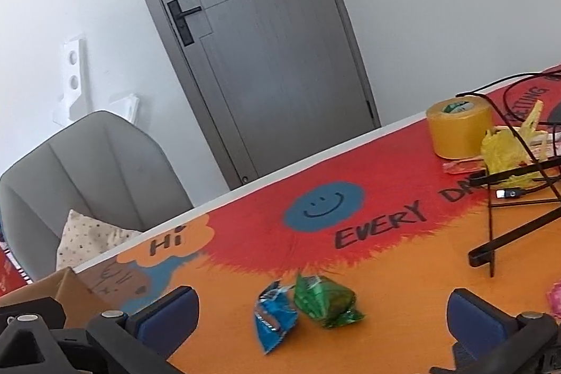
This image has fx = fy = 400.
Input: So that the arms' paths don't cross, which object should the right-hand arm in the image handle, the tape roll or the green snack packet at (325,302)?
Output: the tape roll
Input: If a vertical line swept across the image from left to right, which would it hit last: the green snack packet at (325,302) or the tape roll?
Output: the tape roll
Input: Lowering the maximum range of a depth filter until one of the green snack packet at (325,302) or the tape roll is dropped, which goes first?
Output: the tape roll
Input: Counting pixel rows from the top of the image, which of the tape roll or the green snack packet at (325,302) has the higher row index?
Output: the green snack packet
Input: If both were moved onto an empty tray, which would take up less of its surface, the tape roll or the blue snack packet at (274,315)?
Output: the blue snack packet
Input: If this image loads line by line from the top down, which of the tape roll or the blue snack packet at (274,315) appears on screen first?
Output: the tape roll
